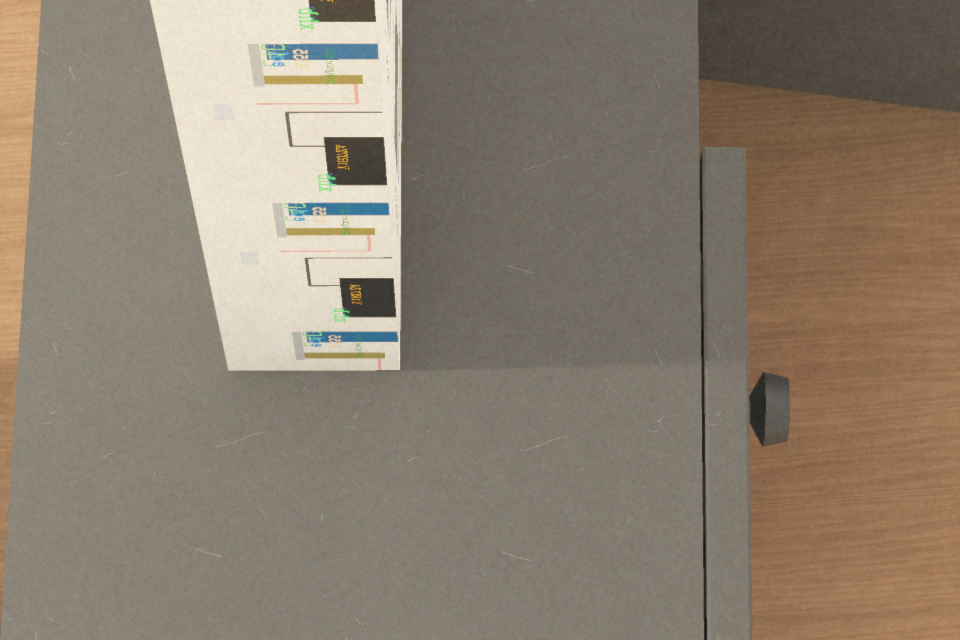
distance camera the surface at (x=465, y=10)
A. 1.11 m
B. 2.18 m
A.
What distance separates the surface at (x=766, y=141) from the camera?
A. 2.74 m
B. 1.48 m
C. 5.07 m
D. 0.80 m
B.
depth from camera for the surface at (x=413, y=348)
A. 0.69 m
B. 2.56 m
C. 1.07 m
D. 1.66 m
C.
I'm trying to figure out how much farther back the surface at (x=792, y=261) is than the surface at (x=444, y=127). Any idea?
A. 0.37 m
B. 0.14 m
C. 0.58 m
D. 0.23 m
A.
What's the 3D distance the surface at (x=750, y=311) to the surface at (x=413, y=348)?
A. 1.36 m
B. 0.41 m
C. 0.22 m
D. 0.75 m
B.
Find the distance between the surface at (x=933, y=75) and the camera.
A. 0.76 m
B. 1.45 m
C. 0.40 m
B.
